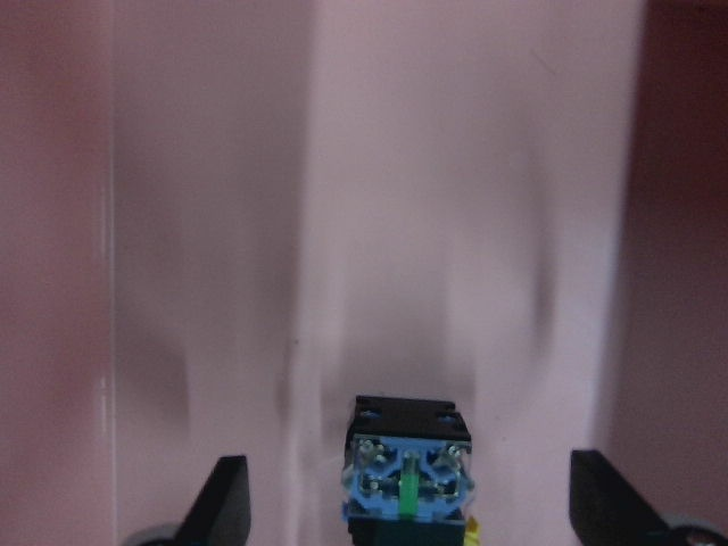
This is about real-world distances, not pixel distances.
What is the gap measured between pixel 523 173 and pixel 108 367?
0.474ft

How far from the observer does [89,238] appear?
0.156 meters

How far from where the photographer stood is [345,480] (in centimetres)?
14.6

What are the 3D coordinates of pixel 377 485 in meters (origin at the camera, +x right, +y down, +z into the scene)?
(0.003, 0.058, 0.147)

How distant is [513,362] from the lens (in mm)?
172

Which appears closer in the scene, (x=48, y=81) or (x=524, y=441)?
(x=48, y=81)

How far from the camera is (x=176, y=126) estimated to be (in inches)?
6.22

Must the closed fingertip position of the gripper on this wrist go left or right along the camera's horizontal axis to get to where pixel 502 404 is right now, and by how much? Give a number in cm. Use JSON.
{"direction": "right", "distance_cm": 3.3}

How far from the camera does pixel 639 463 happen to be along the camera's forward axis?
0.179 metres

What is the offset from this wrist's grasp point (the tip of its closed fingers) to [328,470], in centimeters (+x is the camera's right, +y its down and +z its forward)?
(-2.5, 0.8, 1.6)

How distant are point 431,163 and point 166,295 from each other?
0.303ft

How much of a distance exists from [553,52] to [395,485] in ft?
0.441

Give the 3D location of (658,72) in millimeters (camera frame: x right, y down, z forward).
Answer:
(88, -61, 159)

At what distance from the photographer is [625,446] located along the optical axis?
17.8 cm

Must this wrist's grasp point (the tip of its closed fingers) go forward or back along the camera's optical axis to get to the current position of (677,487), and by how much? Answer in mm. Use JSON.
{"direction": "forward", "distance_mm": 20}

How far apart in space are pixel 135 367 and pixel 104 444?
0.027 metres

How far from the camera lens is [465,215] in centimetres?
16.5

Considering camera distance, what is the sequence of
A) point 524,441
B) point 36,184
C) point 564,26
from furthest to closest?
1. point 524,441
2. point 564,26
3. point 36,184

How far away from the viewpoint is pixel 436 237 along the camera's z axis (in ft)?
0.543

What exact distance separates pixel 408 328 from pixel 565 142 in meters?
0.075

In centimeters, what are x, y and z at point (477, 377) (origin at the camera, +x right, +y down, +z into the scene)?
(3.7, 3.3, 17.3)

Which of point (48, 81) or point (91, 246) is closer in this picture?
point (48, 81)

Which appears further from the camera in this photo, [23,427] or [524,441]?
[524,441]

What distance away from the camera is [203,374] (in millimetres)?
171

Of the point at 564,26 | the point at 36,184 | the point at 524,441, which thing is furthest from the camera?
the point at 524,441

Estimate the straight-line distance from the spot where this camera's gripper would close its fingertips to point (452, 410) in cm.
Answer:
2.2

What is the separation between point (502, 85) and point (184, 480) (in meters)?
0.162
